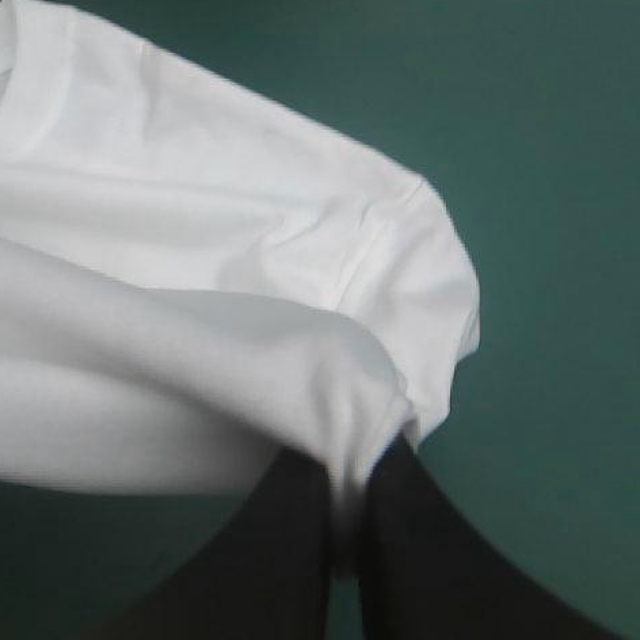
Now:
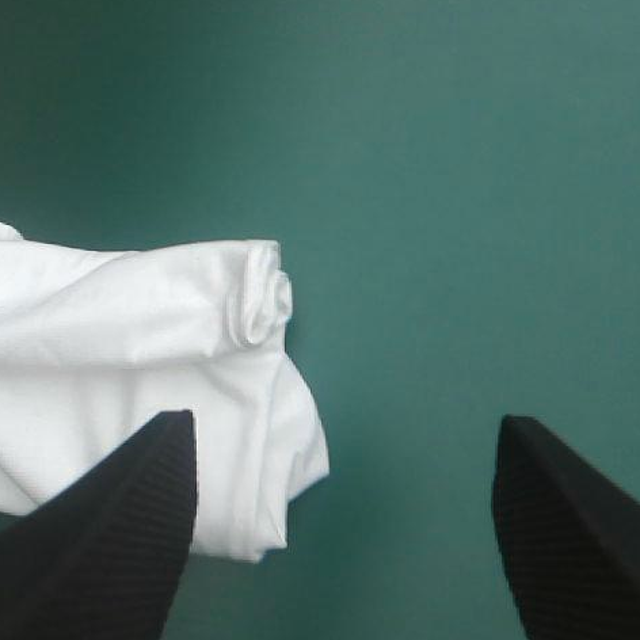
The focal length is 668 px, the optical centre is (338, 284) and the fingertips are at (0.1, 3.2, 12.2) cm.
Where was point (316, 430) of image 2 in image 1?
[476, 309]
